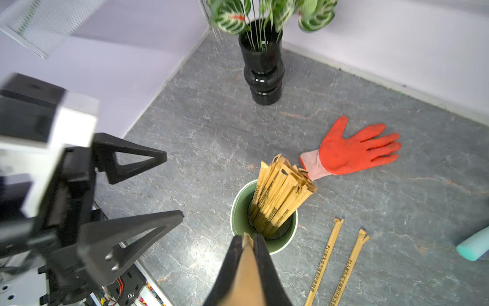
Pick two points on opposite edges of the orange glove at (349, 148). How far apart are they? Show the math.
Real span ≈ 13.4 cm
Opposite edges: (342, 116), (355, 171)
Span in the image = sqrt((355 - 342)^2 + (171 - 116)^2) = 57 px
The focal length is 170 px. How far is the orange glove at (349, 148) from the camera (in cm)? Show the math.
Depth = focal length * real span / span in the image = 170 * 13.4 / 57 = 40.0 cm
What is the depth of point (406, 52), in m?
0.380
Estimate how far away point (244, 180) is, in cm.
44.5
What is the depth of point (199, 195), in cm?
45.5
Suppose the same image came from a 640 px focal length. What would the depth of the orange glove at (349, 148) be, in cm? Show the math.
Depth = focal length * real span / span in the image = 640 * 13.4 / 57 = 150.5 cm
